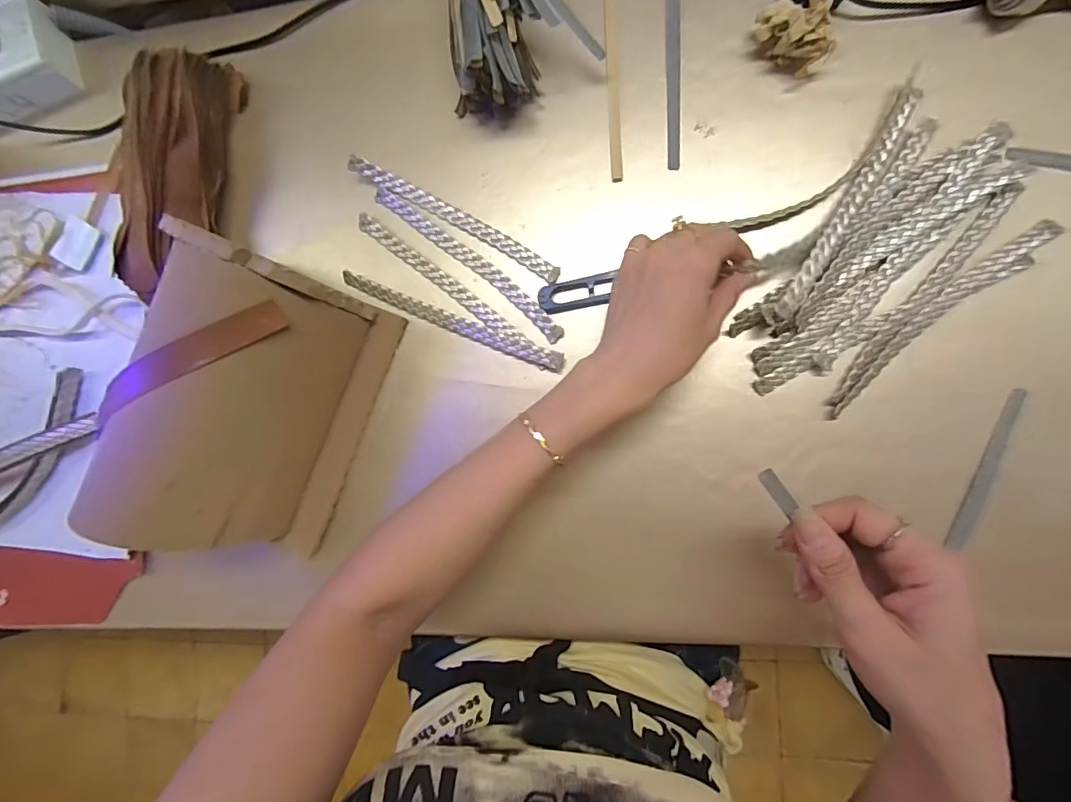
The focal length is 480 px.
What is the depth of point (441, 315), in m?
0.37
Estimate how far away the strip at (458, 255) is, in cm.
37.5
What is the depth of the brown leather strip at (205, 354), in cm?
29.3
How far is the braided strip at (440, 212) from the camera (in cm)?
37.4
